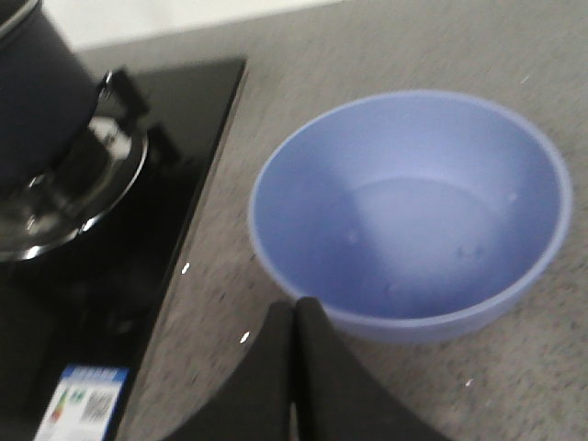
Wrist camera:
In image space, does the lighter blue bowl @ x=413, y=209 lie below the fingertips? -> No.
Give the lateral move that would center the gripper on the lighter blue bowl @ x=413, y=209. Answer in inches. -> Around 2.9 in to the right.
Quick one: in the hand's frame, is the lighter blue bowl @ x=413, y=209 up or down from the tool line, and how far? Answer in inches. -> Move 1.0 in down.
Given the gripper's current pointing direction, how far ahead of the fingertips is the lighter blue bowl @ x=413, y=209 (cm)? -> Estimated 16.3 cm.
